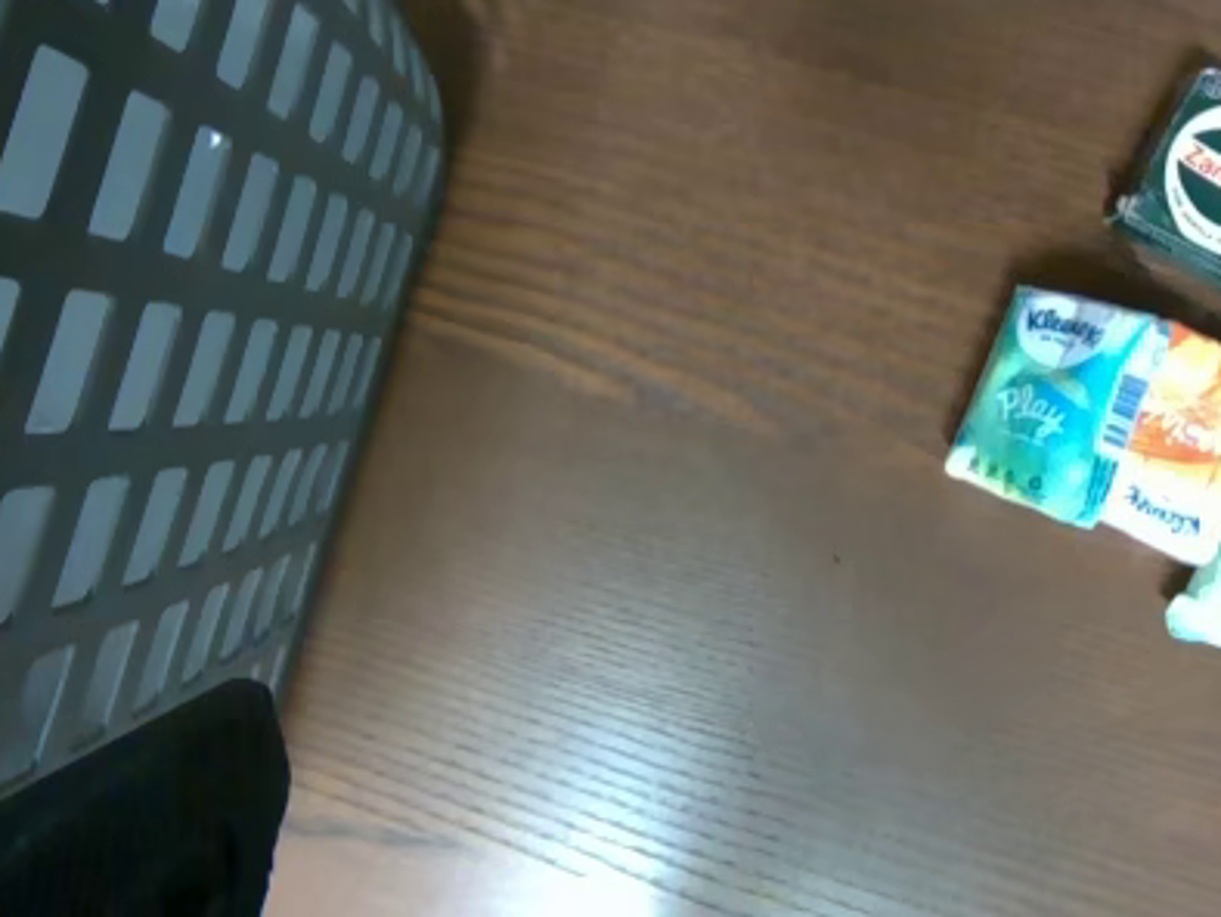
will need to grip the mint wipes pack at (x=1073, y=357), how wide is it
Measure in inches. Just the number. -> 2.0
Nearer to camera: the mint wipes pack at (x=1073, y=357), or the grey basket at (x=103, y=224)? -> grey basket
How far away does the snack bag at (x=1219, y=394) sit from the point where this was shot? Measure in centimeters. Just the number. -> 35.1
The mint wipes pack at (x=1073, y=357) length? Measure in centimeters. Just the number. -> 7.3
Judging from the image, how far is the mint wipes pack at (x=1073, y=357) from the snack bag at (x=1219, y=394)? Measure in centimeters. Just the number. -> 5.6
